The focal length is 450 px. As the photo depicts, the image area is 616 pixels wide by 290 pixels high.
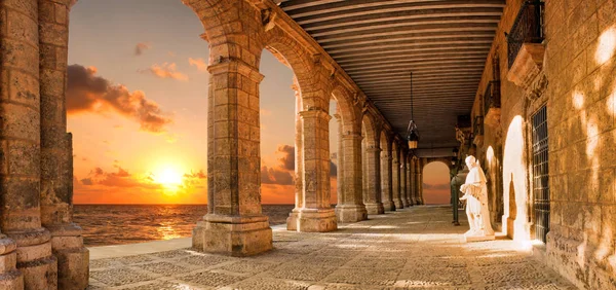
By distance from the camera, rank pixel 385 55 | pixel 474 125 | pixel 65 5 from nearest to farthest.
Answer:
pixel 65 5 < pixel 385 55 < pixel 474 125

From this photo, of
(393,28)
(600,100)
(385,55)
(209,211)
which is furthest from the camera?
(385,55)

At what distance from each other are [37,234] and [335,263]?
139 inches

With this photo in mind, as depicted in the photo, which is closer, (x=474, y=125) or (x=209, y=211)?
(x=209, y=211)

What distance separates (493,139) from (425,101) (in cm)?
576

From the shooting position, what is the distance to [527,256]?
20.4ft

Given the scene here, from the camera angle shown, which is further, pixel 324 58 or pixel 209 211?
pixel 324 58

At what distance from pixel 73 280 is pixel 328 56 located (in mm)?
8161

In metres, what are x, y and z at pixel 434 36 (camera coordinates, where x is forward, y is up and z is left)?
(9.84, 2.39, -2.80)

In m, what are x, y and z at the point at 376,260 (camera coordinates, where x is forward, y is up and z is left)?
(6.25, -1.62, -0.96)

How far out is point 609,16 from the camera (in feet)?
11.8

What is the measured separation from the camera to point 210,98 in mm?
7699

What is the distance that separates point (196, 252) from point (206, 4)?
3.86 metres

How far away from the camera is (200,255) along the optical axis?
6.66 m

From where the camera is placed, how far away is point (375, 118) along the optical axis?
18.1 m

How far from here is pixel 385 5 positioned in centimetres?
847

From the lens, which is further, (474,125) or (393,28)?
(474,125)

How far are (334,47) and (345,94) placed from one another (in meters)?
2.84

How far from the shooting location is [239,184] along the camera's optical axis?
280 inches

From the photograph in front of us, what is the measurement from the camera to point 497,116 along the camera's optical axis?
1012 centimetres

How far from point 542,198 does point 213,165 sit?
16.5 ft

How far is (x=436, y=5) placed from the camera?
8391 millimetres

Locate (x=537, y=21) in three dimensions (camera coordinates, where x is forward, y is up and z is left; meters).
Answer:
(5.80, 1.61, -2.99)
